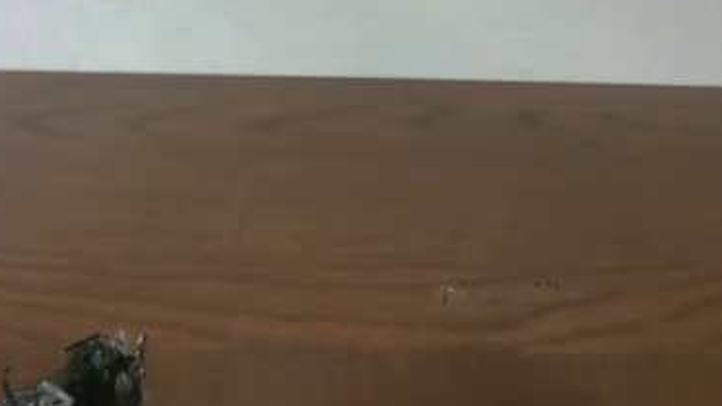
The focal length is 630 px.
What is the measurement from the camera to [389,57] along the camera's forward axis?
60.3cm

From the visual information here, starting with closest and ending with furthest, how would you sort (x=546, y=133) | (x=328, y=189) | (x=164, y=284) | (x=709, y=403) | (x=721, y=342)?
(x=709, y=403)
(x=721, y=342)
(x=164, y=284)
(x=328, y=189)
(x=546, y=133)

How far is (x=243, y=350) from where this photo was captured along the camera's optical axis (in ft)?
1.091

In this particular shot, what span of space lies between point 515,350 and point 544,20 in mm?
359

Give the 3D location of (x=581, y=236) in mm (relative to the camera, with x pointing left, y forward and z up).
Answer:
(-144, 398, -22)

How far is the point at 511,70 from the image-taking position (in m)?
0.597

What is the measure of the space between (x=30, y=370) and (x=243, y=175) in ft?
0.630

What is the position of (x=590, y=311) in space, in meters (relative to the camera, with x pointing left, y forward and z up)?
(-0.128, 0.341, -0.061)

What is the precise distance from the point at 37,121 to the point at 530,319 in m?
0.440

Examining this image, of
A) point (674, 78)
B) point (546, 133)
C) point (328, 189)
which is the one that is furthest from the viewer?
point (674, 78)

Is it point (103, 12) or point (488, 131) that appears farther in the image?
point (103, 12)

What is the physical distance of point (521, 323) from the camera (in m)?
0.337

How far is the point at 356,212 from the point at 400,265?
6.2 cm

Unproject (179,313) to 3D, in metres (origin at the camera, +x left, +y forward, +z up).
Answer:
(0.096, 0.356, -0.059)

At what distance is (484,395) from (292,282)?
130 mm

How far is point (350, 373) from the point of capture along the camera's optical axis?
12.45 inches

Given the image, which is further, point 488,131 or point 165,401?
point 488,131

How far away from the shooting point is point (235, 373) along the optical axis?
32.1 cm

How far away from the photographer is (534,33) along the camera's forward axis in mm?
575

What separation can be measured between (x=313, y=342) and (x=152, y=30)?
40.3 centimetres

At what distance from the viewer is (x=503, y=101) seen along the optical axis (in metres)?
0.566

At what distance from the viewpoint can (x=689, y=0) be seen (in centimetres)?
54.1
